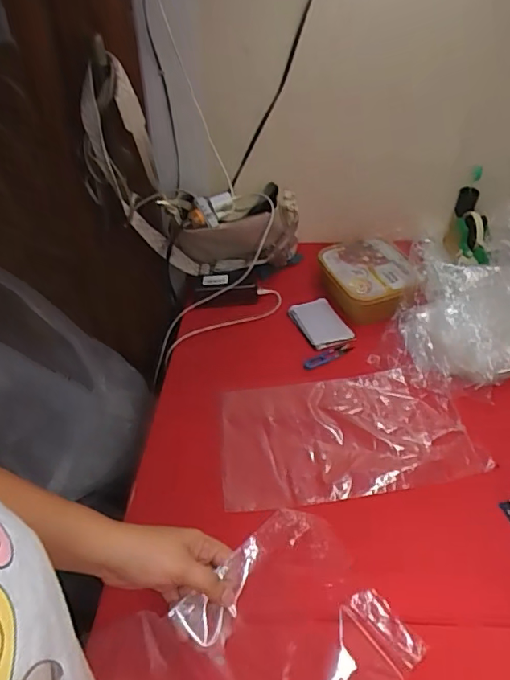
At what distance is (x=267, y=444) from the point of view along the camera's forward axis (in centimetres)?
79.6

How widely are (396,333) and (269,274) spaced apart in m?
0.38

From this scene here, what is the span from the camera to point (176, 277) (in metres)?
1.15

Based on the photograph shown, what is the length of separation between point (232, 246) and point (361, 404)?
1.518 feet

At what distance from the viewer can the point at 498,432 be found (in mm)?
791

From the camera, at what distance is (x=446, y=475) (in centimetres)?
73.7

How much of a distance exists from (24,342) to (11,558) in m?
0.92

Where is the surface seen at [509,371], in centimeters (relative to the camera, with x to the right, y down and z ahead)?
(42.1, 5.3, 85.5)

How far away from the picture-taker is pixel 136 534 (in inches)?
19.63

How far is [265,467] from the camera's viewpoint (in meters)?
0.77

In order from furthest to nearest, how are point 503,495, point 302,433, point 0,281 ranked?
1. point 0,281
2. point 302,433
3. point 503,495

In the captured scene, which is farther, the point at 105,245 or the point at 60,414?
the point at 105,245

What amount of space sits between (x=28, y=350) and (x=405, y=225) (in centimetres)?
109.5

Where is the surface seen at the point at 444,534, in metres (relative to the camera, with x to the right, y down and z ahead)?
(0.247, 0.255, 0.675)

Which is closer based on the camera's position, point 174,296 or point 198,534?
point 198,534

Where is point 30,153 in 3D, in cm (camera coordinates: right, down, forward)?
(-44.4, -37.1, 102.4)

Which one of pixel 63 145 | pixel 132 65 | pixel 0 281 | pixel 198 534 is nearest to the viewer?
pixel 198 534

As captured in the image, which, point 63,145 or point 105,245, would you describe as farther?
point 105,245

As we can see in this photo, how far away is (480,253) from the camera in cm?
107.9

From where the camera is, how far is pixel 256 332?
1.01 metres

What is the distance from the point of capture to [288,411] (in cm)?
85.0

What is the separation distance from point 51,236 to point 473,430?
0.92m

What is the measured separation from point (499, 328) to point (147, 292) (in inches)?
28.72
